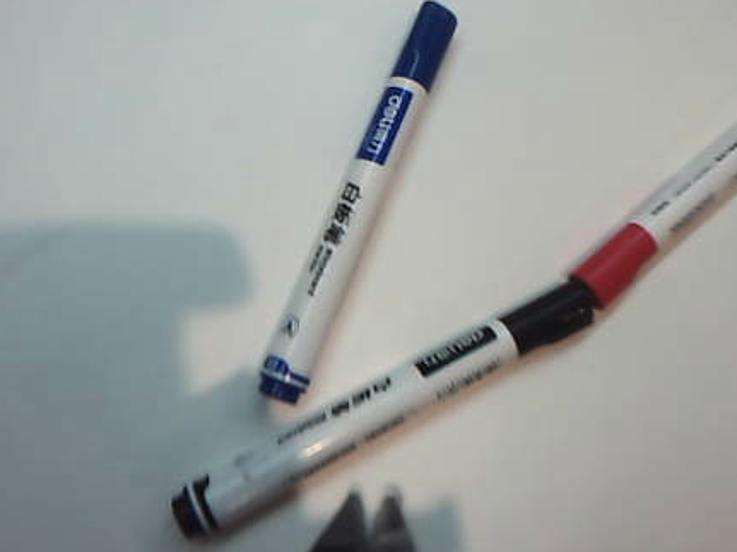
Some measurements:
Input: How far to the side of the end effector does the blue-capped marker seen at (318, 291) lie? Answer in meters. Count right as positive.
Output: -0.032
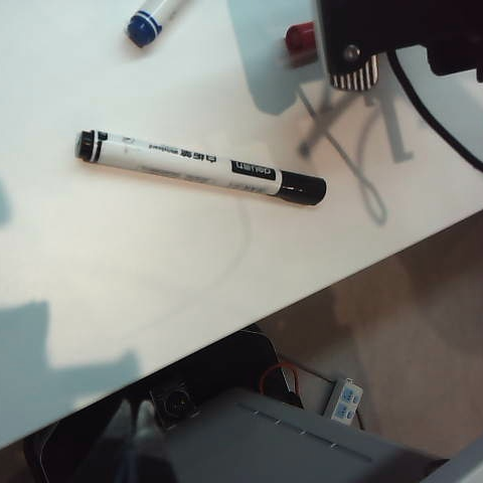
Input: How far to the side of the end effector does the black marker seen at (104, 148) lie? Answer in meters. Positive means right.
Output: -0.029
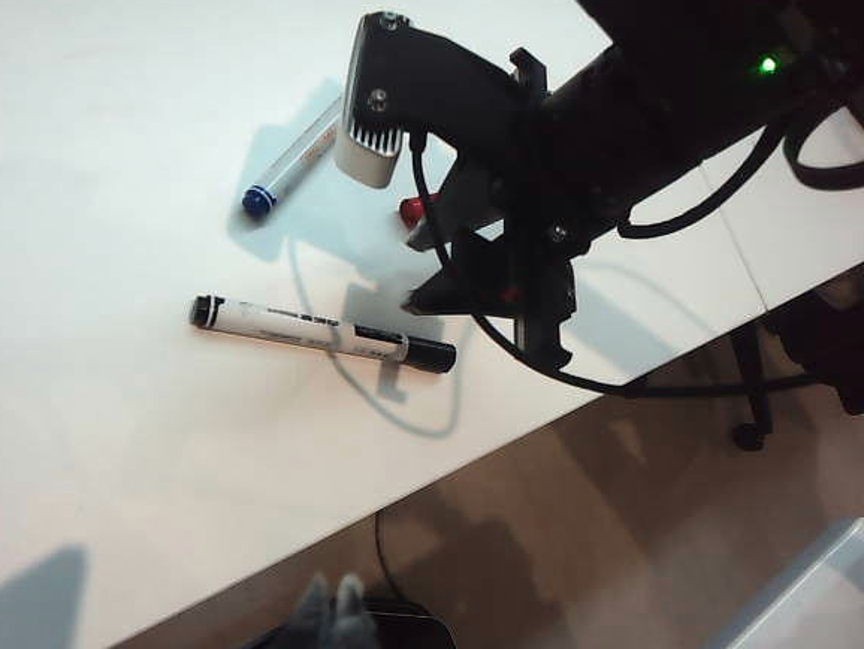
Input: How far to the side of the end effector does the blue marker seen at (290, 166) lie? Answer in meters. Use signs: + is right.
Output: -0.053
